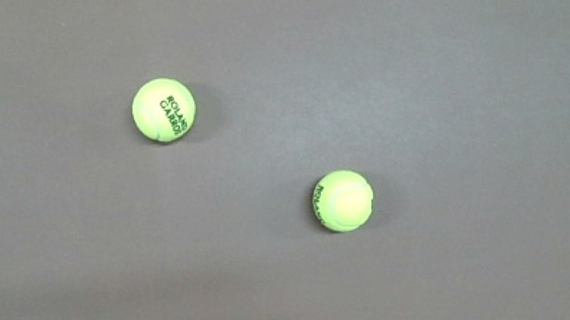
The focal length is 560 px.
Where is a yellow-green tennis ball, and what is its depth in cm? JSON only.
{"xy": [164, 103], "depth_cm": 59.4}
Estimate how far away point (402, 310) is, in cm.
67.2
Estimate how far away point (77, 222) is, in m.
0.67
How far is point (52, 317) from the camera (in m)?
0.68
